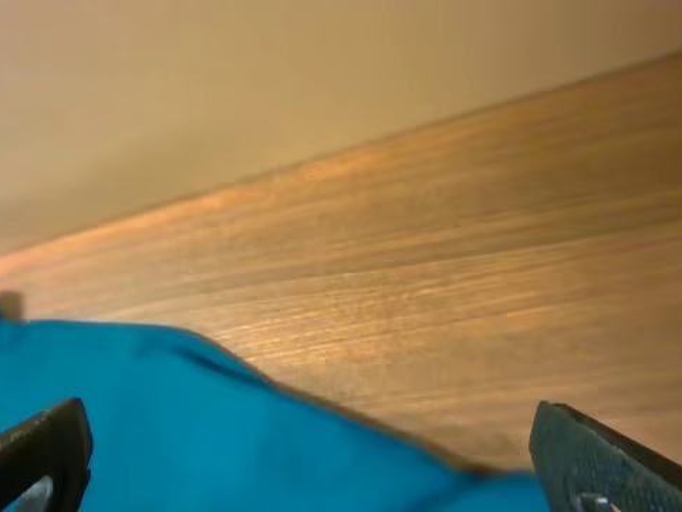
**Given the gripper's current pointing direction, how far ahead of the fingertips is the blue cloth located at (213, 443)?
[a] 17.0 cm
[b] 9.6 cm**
a

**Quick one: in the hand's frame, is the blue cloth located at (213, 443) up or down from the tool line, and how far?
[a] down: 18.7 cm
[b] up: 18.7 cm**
a

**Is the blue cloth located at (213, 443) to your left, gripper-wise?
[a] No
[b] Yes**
b

